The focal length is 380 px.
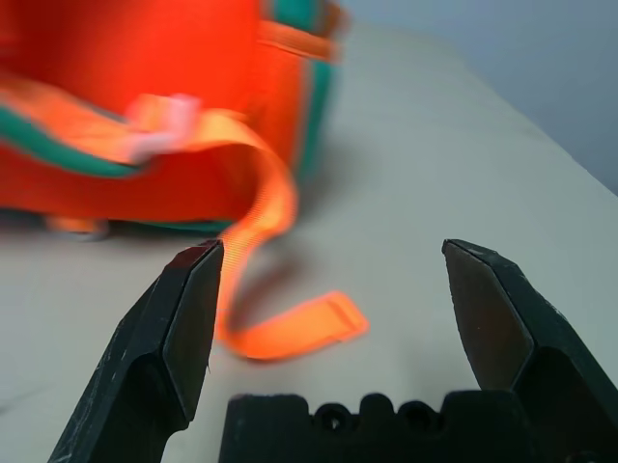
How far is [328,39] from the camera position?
0.217 m

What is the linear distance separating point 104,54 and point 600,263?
0.350 meters

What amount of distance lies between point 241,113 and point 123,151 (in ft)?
0.207

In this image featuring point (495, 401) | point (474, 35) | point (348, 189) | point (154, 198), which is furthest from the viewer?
point (474, 35)

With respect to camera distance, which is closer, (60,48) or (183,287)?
(183,287)

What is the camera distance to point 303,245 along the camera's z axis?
0.251m

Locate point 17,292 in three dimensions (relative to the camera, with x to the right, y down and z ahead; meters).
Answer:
(-0.141, 0.031, 0.186)

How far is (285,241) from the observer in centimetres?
25.1

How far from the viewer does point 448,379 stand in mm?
184

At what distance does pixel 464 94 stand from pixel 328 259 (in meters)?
0.498

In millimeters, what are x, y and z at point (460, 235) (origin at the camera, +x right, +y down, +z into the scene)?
(118, 4, 285)

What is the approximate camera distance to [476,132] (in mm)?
471

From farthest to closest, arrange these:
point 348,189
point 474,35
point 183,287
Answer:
point 474,35 → point 348,189 → point 183,287

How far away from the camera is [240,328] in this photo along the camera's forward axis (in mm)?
190

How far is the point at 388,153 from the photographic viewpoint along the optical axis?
382 millimetres

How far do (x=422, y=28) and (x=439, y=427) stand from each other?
112.9 centimetres

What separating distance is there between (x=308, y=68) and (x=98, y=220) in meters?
0.148

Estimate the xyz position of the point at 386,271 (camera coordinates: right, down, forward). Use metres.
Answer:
(0.053, 0.026, 0.242)

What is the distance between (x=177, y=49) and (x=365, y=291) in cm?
16.7

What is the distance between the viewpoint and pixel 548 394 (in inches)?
3.00

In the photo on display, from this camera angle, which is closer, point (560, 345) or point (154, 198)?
point (560, 345)

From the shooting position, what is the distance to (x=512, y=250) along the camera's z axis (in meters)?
0.280

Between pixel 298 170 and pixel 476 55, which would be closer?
pixel 298 170
